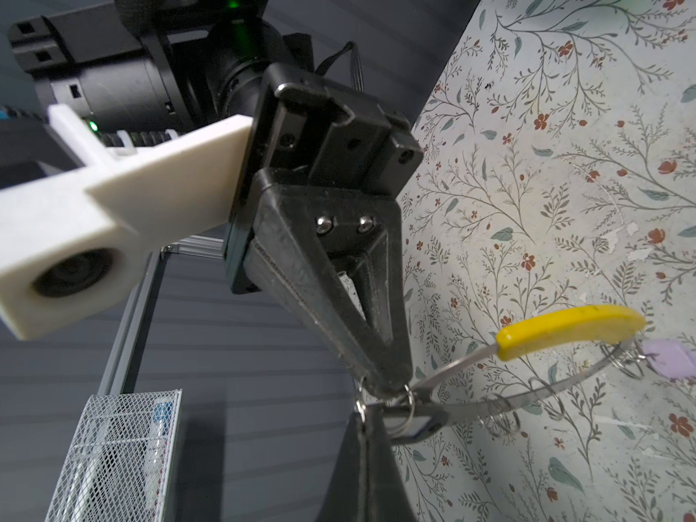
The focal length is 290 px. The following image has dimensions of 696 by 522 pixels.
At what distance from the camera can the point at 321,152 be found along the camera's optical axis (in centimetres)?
11.5

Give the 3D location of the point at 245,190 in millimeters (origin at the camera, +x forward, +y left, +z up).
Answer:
(130, 44, 29)

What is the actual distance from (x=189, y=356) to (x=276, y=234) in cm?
60.5

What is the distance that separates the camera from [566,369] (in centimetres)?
29.2

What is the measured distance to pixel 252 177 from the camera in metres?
0.126

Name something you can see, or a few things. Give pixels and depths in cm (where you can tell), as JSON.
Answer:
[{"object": "black-rimmed tag", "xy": [421, 427], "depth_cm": 11.5}, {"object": "lilac tag", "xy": [669, 359], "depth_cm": 22.6}, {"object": "keyring", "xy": [456, 366]}]

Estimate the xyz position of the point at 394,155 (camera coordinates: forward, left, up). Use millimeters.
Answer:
(122, -20, 41)

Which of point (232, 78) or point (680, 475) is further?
point (680, 475)

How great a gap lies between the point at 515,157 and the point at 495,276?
0.149m

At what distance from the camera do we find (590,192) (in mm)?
293

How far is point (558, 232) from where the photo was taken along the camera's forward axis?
31.7cm

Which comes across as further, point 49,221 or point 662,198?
point 662,198

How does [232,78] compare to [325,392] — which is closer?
[232,78]

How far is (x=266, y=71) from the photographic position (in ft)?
0.337

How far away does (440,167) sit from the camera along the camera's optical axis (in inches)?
20.05

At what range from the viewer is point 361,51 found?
21.55 inches

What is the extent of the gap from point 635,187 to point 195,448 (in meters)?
0.690

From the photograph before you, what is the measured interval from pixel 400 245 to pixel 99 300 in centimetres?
11.0
